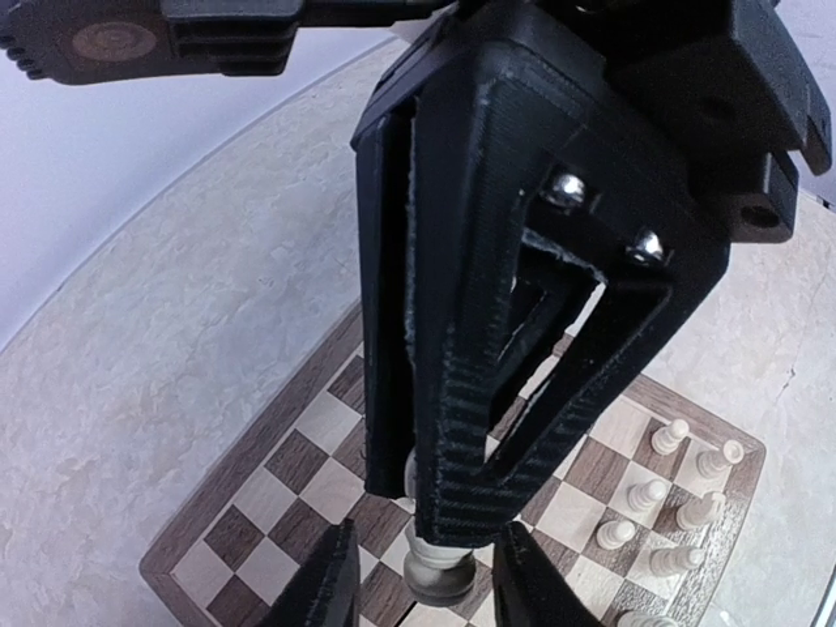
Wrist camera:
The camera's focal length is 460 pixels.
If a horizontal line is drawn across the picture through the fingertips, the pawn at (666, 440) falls above it.
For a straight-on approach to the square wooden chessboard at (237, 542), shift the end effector 10.7 cm to the left and 13.3 cm down.
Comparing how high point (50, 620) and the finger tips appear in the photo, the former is lower.
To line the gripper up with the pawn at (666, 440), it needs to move 13.8 cm to the right.
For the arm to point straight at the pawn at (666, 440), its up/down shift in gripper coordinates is 7.7 cm down.
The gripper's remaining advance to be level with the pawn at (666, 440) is 11.0 cm.
